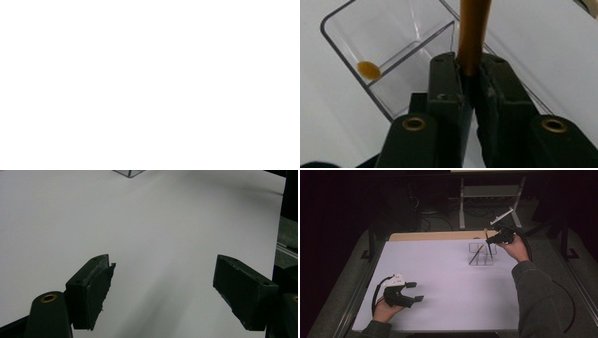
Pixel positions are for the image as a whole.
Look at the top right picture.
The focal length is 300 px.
> Need the farther of the point at (x=315, y=8) and the point at (x=410, y=17) from the camera. Reply in plain English.
From the camera's viewpoint, the farther of the point at (x=315, y=8) and the point at (x=410, y=17) is the point at (x=315, y=8).
> How far from the camera would you say the point at (x=325, y=57) is in cm? Reply in plain English.
The range from the camera to the point at (x=325, y=57) is 24.9 centimeters.
> Could you estimate how far the point at (x=385, y=133) is from the camera in cm? Reply in plain English.
From where the picture was taken, the point at (x=385, y=133) is about 23.4 centimeters away.
> From the viewpoint of this shot, is the point at (x=401, y=100) under 19 centimeters away? Answer yes or no.
no
> From the point at (x=410, y=17), how far is the point at (x=325, y=57) in cm? Reply in plain English.
The Euclidean distance from the point at (x=410, y=17) to the point at (x=325, y=57) measures 10.3 centimeters.
> For the log: distance between the point at (x=315, y=8) and the point at (x=315, y=34) in cm? Reply in plain English.
The estimated distance from the point at (x=315, y=34) to the point at (x=315, y=8) is 2.7 centimeters.
> Estimate the distance between the camera and the point at (x=315, y=34). Answer in cm. Reply in plain English.
From where the picture was taken, the point at (x=315, y=34) is about 25.5 centimeters away.
> What's the range from the camera to the point at (x=493, y=43) in cm? Reply in plain English.
The estimated depth of the point at (x=493, y=43) from the camera is 26.1 centimeters.
